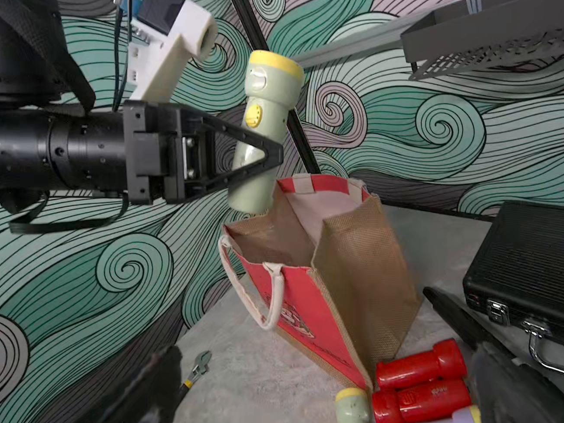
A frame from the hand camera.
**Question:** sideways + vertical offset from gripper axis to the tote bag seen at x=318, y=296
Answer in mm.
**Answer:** left 3 mm, then down 171 mm

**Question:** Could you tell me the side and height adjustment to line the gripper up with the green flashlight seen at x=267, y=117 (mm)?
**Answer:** left 45 mm, then up 33 mm

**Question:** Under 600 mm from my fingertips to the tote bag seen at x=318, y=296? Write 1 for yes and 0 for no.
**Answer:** 1

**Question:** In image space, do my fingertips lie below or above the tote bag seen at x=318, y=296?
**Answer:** below

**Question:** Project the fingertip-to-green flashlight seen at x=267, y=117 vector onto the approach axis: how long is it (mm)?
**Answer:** ~180 mm

